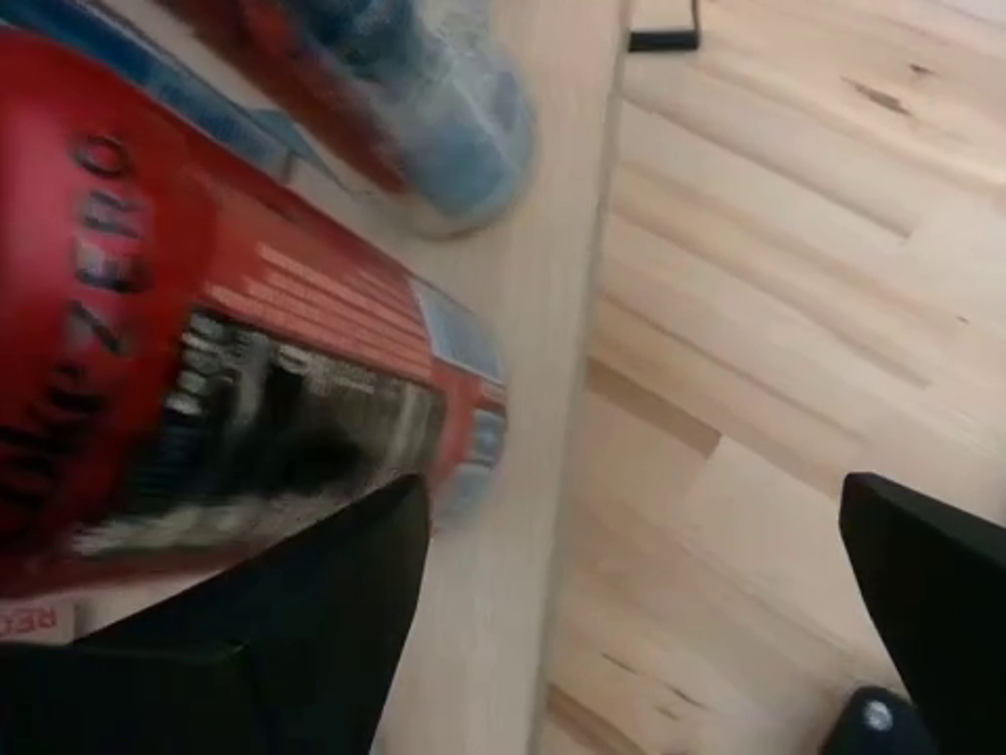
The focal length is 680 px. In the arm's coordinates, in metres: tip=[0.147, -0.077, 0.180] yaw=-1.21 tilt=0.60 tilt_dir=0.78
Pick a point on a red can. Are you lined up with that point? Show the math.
Red can: at (145, 359)
Spot straight below the gripper: (725, 504)
Offset right in the image ≈ -0.043 m
Offset up in the image ≈ 0.014 m
Image right, in the arm's axes = (cos(yaw), sin(yaw)) = (cos(-1.21), sin(-1.21)) = (0.353, -0.936)
Image up, in the arm's axes = (-sin(yaw), cos(yaw)) = (0.936, 0.353)
Move = offset right × image right + offset up × image up = -0.043 × (0.353, -0.936) + 0.014 × (0.936, 0.353) = (-0.002, 0.045) m
Target = tip + move = (0.147, -0.077) + (-0.002, 0.045) = (0.145, -0.032) m
Length of the move = √((-0.002)² + 0.045²) = 0.045 m
Lined up (within 0.02 m)? 0.045 ≥ 0.02, so no
